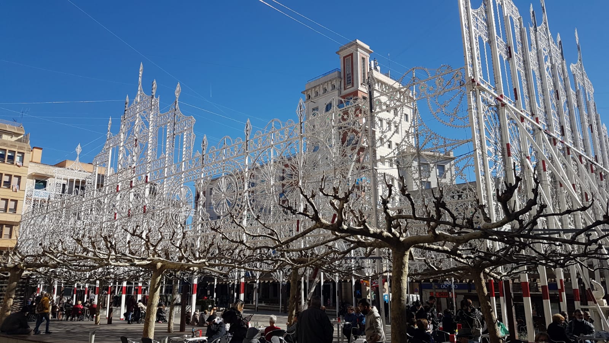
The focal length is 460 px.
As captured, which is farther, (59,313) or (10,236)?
(10,236)

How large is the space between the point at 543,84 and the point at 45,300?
80.3ft

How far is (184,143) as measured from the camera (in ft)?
76.5

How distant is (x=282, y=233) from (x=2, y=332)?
10.3 m

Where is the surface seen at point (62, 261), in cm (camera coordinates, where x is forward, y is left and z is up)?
(1513, 794, -295)

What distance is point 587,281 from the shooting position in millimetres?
15016

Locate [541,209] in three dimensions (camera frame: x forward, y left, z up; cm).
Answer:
(646, -332, -53)

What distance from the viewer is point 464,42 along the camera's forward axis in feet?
43.8

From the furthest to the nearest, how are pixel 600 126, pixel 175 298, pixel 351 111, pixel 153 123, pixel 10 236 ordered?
1. pixel 10 236
2. pixel 600 126
3. pixel 153 123
4. pixel 175 298
5. pixel 351 111

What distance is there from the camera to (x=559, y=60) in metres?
27.0

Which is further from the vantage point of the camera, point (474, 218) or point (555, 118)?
point (555, 118)

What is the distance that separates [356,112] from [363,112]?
1.82 ft

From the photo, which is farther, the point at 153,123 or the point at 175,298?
the point at 153,123

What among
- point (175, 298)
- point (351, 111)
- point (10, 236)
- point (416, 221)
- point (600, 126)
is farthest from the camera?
point (10, 236)

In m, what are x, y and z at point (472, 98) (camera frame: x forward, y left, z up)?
(12.77, -4.66, 2.02)

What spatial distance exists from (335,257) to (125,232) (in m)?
17.7

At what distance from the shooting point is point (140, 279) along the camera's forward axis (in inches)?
1055

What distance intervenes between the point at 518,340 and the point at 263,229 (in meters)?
11.6

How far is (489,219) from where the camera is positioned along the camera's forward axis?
698cm

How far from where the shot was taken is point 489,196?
1204 centimetres

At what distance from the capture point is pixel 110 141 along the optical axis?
30.7 m

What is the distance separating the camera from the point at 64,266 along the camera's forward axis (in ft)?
48.1

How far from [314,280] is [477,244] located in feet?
24.7
